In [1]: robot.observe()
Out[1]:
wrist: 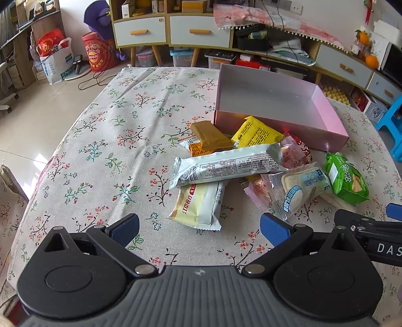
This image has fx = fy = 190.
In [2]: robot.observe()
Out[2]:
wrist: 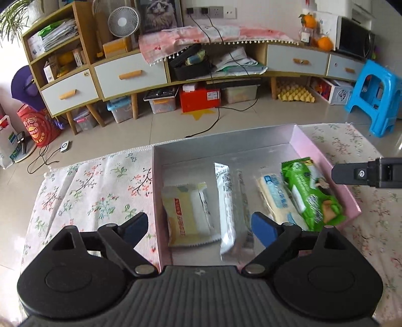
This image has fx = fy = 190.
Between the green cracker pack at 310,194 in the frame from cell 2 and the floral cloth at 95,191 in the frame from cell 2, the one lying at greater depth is the floral cloth.
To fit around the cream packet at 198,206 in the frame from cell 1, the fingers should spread 5.1 cm.
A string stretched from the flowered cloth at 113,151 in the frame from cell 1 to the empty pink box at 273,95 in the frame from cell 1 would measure 35.5 cm.
